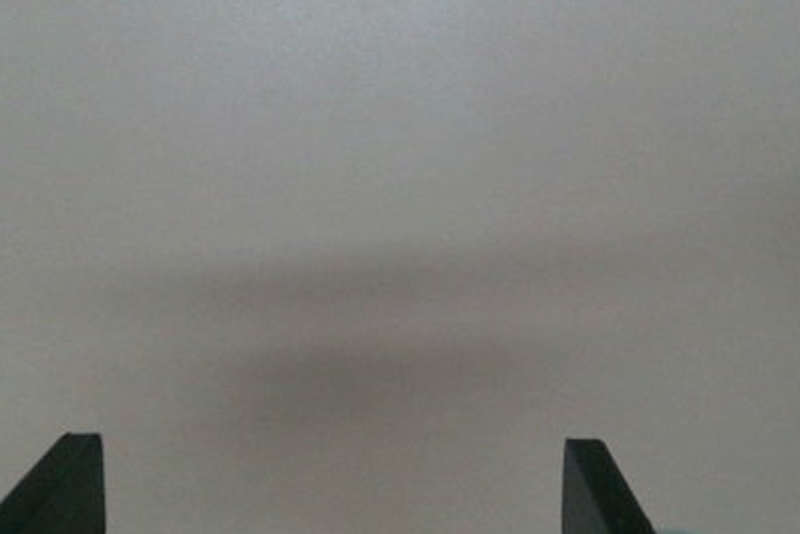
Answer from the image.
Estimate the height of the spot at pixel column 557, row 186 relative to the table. 0 mm
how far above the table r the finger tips 390 mm
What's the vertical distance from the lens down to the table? 545 mm
